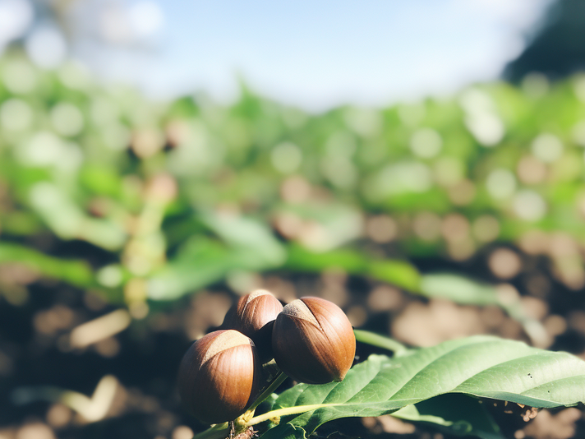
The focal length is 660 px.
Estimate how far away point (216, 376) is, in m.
0.145
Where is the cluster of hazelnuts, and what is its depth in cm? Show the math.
Position in the image: (260, 343)
Edge pixels: (179, 387), (347, 318)
Size in pixels = √((347 - 179)² + (387 - 318)²) = 182 px
Actual size ≈ 4.1 cm
Depth = focal length × actual size / size in pixels = 660 × 4.1 / 182 = 14.9 cm
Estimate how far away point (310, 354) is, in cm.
14.9
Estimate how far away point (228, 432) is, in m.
0.160
